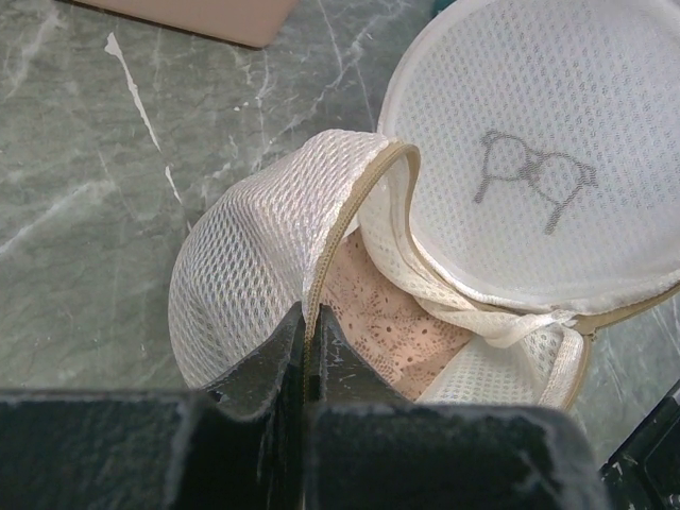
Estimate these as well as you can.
[request] Roughly how far is pixel (485, 298) from pixel (19, 45) in the actual scene?
[reply] Approx. 31.6 centimetres
[request] Camera-to-pixel (474, 248) range?
[reply] Approx. 22.8 centimetres
[request] As seen in the photo, which lies farther from the camera: pixel (19, 45) or pixel (608, 148)?
[reply] Pixel (19, 45)
[request] How far is it from pixel (608, 148) over to pixel (474, 248)?
[reply] Approx. 7.1 centimetres
[request] I'd like to know which is nearer the camera: pixel (465, 90) or pixel (662, 449).
[reply] Pixel (465, 90)
